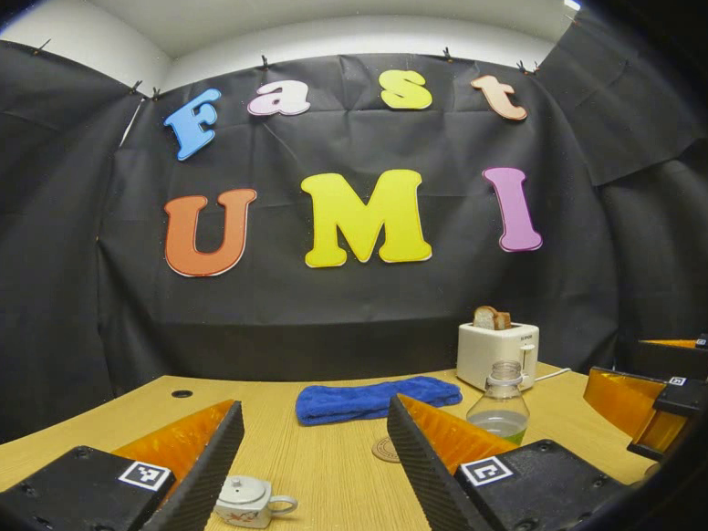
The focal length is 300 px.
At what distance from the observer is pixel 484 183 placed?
2.505ft

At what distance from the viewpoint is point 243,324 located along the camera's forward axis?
0.69 metres

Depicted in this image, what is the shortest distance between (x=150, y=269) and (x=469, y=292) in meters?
0.90

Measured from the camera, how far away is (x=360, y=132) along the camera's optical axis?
0.80m

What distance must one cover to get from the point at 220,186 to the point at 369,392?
75.0cm

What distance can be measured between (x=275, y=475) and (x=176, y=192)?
2.948 ft

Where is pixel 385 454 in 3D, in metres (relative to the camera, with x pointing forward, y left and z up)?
(0.323, -0.056, -0.298)

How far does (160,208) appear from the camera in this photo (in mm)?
750

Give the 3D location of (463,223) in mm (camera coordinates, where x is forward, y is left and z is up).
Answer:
(747, -301, 132)

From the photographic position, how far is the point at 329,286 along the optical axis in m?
0.72

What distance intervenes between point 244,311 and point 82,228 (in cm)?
62.9

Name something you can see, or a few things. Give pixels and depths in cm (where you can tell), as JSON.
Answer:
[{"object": "blue folded towel", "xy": [376, 399], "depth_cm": 48.3}, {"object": "round flat coaster", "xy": [386, 449], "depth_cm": 33.9}, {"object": "light wooden table", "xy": [330, 504]}, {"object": "small white teapot", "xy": [245, 503]}, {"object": "white toaster", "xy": [496, 353], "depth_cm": 48.8}]

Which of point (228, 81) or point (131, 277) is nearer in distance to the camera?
point (131, 277)

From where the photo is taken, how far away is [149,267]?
27.51 inches

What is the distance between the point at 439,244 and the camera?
0.74m

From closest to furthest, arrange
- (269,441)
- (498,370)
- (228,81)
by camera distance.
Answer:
(498,370) → (269,441) → (228,81)

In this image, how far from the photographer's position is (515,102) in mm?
787
